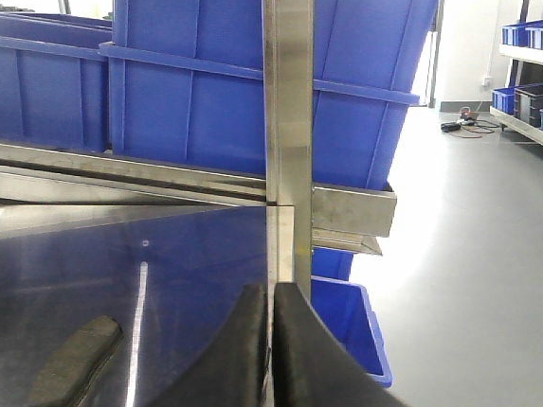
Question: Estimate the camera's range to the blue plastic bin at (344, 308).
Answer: Along the camera's viewing axis, the blue plastic bin at (344, 308) is 126.9 centimeters out.

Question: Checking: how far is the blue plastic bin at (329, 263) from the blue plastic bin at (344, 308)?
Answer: A straight line from the blue plastic bin at (329, 263) to the blue plastic bin at (344, 308) would be 13.7 centimeters long.

